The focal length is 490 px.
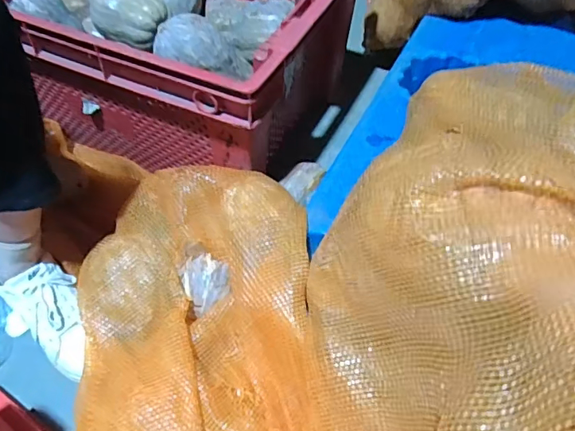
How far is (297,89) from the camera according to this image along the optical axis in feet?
3.03

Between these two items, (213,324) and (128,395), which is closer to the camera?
(128,395)

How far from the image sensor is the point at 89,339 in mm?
639

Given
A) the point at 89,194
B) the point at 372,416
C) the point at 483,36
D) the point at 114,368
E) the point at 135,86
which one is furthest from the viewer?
the point at 483,36

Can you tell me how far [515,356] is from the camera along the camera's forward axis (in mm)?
351

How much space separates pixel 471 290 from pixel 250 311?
0.27m

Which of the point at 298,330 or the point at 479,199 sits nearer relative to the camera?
the point at 479,199

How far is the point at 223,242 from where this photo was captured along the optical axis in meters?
0.67

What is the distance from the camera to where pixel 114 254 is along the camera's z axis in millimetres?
656

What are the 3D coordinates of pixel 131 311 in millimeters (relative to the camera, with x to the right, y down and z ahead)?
(-210, 129, 639)

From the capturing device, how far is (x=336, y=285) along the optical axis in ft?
1.74

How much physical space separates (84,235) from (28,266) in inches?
6.50

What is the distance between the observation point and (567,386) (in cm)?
31.1

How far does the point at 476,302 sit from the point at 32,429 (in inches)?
20.56

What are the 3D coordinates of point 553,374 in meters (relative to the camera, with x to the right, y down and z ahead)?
(0.162, 0.098, 0.321)

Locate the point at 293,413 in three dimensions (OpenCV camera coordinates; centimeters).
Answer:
(0.5, 23.7, 59.1)

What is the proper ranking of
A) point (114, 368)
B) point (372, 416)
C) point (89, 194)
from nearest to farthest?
1. point (372, 416)
2. point (114, 368)
3. point (89, 194)

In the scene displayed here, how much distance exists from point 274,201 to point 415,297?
0.849 feet

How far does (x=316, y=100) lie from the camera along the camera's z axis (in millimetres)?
960

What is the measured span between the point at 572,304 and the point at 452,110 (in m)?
0.33

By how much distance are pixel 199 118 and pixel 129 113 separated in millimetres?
138

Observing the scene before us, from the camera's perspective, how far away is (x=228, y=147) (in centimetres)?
69.8

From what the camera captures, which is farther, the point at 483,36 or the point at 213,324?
the point at 483,36
